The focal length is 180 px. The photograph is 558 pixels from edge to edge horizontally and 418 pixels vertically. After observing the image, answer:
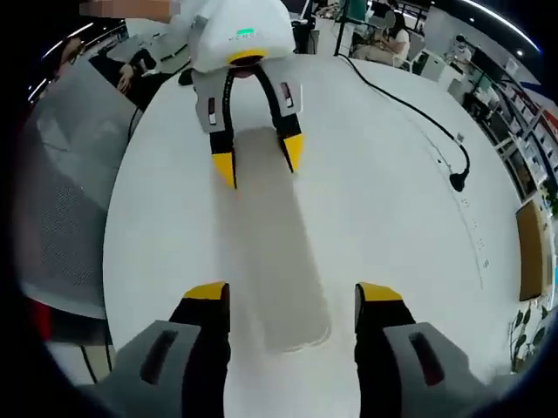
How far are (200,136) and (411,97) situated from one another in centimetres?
55.5

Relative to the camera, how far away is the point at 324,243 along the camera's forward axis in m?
0.19

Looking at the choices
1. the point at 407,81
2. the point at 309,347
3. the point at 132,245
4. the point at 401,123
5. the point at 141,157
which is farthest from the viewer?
the point at 407,81

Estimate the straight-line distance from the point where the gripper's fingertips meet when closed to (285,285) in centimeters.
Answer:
4.8

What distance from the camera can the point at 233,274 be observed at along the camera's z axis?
168 mm

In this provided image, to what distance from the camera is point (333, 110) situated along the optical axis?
29.6 centimetres

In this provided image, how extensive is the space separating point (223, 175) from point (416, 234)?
0.24m

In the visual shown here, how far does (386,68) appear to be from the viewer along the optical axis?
48.5 cm

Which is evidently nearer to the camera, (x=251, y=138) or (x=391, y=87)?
(x=251, y=138)

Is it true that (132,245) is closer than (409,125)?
Yes

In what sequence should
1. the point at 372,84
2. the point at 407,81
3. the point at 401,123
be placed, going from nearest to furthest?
1. the point at 401,123
2. the point at 372,84
3. the point at 407,81

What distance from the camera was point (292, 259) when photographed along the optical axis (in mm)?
178

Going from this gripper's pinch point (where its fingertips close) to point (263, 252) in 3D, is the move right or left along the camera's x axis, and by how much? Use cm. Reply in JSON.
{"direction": "left", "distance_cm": 3.6}

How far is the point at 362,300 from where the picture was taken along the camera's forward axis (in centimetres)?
8.1

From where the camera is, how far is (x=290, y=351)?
13.5cm

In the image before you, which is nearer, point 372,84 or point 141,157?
point 141,157

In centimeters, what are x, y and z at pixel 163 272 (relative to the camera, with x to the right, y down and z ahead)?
(-14.0, 7.7, 16.1)

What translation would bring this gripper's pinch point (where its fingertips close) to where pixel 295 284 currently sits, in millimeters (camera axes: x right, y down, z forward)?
(-5, 24, 40)

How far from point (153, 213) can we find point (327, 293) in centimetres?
22.7

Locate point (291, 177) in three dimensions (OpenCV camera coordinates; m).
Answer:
(0.004, -0.032, 0.223)

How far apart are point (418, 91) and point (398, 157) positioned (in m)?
0.45

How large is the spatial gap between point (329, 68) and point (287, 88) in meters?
0.38

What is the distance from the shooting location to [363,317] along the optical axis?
2.84 inches

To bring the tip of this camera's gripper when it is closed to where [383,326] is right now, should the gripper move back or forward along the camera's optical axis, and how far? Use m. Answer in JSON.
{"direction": "back", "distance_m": 0.072}

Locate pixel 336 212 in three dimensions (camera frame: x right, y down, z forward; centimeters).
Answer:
(5.5, 1.0, 20.5)

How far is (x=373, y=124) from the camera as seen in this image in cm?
28.7

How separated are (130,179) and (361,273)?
353mm
